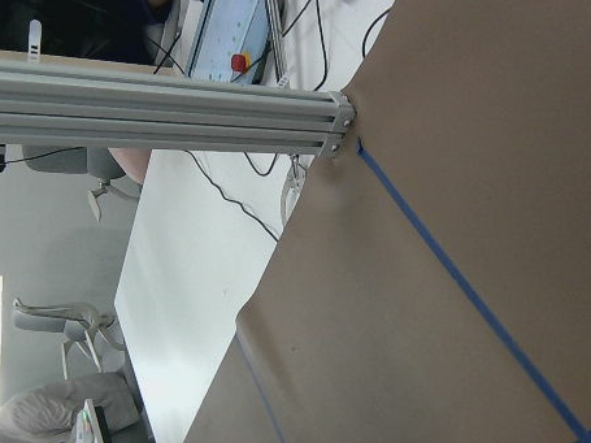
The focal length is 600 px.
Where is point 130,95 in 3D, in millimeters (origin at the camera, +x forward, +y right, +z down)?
(504, -137, -104)

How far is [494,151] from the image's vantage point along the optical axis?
49.0cm

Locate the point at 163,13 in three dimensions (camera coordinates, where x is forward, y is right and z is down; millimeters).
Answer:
(1478, -321, -503)

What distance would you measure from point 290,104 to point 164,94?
127 millimetres

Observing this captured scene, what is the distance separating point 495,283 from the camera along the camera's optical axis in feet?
1.614

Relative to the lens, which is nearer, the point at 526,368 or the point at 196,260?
the point at 526,368

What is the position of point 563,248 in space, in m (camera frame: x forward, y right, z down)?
(0.440, 0.196, 0.020)

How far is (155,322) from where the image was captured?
1.517 meters

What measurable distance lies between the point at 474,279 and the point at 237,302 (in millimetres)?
677

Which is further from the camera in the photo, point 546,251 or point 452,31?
point 452,31

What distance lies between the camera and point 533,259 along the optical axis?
1.515ft

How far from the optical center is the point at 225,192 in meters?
1.146

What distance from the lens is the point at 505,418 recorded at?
486mm

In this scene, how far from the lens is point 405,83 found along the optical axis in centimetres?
57.3

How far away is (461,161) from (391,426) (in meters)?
0.280

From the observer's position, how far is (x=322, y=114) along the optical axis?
0.614m

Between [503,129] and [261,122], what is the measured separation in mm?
223

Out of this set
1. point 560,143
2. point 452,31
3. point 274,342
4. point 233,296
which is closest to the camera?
point 560,143

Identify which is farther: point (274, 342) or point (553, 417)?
point (274, 342)

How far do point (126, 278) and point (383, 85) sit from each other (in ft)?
4.182

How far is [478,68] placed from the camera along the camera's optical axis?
0.502 metres

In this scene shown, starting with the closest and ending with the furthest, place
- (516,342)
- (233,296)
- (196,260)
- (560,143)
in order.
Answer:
1. (560,143)
2. (516,342)
3. (233,296)
4. (196,260)

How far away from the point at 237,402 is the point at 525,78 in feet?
2.107
